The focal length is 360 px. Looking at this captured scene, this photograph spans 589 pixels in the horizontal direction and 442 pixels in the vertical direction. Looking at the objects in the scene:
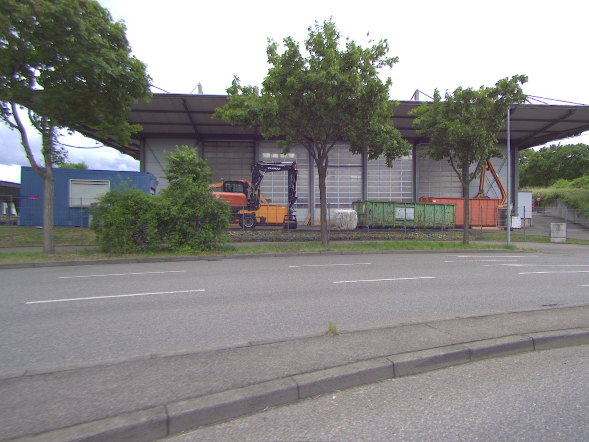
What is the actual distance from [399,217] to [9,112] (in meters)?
20.2

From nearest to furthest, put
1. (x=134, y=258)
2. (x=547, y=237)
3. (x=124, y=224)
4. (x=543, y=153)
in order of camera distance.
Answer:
(x=134, y=258) → (x=124, y=224) → (x=547, y=237) → (x=543, y=153)

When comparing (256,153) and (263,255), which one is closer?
(263,255)

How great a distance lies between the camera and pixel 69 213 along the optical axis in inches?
764

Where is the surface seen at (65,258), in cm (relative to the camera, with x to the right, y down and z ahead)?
(-758, 118, 1229)

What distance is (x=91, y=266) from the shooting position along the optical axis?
1112 centimetres

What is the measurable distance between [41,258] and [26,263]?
0.46m

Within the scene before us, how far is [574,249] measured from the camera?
57.1 ft

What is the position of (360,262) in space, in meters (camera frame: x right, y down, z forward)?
(2.16, 1.32, 11.79)

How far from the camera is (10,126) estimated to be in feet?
41.7

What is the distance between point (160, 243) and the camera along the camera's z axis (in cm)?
1492

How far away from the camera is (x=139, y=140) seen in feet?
105

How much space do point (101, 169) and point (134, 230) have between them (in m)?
6.63

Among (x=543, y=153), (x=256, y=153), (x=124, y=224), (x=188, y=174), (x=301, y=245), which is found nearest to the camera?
(x=124, y=224)

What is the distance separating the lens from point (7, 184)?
30521mm

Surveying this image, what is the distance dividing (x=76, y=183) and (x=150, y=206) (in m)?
8.41

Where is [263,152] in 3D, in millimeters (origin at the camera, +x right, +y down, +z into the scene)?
(-2793, -6053, 33363)

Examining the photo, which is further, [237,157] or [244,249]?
[237,157]

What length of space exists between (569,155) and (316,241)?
74770 millimetres

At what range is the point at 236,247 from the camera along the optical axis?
15.3 metres

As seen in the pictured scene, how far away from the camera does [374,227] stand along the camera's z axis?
23110 millimetres

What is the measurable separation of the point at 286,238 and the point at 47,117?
12.0 metres

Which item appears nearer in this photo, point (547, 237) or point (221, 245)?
point (221, 245)
